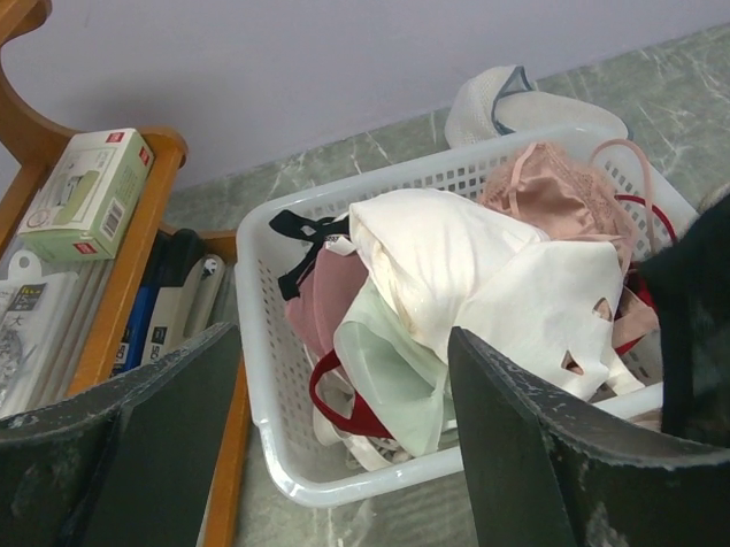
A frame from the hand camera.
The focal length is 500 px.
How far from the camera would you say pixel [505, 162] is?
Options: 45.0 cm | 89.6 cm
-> 45.0 cm
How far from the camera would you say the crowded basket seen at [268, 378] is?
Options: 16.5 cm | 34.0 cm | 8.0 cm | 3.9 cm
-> 34.0 cm
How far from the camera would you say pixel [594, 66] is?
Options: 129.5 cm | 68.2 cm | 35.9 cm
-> 68.2 cm
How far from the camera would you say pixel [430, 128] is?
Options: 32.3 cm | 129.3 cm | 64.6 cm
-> 64.6 cm
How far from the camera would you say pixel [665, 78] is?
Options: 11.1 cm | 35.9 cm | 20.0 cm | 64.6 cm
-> 64.6 cm
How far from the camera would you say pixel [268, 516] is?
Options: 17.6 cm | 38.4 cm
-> 38.4 cm
